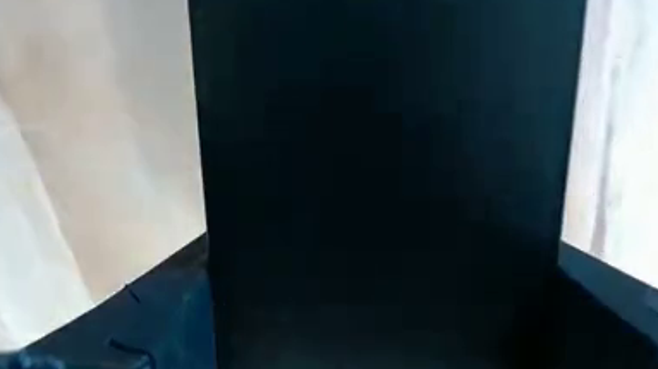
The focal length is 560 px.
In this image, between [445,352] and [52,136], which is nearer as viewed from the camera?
[445,352]

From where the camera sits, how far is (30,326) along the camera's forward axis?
0.254 m

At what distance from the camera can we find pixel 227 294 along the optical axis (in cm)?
8.0

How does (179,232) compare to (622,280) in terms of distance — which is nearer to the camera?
(622,280)

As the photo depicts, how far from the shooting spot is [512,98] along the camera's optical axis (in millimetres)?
67

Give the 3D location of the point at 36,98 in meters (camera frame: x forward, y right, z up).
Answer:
(0.197, -0.106, 0.031)

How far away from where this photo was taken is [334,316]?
7.9 centimetres

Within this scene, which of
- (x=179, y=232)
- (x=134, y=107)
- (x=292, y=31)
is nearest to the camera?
(x=292, y=31)

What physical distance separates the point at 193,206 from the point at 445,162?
0.169m

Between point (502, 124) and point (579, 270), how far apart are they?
29mm

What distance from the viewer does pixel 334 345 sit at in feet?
0.265

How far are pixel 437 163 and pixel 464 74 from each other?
0.46 inches

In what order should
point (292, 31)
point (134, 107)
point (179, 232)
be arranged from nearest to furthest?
point (292, 31)
point (134, 107)
point (179, 232)

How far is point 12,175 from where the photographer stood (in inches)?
8.39

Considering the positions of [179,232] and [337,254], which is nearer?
[337,254]

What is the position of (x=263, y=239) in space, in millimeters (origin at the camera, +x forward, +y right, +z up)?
(75, -9, -7)

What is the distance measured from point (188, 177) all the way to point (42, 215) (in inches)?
2.49

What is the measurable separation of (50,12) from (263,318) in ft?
0.504

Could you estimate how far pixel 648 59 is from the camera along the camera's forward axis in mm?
201

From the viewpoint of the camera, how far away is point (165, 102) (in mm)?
201

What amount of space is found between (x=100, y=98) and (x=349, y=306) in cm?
15.5

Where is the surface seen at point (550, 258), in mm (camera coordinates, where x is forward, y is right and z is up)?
(76, 30, -10)

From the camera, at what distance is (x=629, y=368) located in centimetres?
6.7
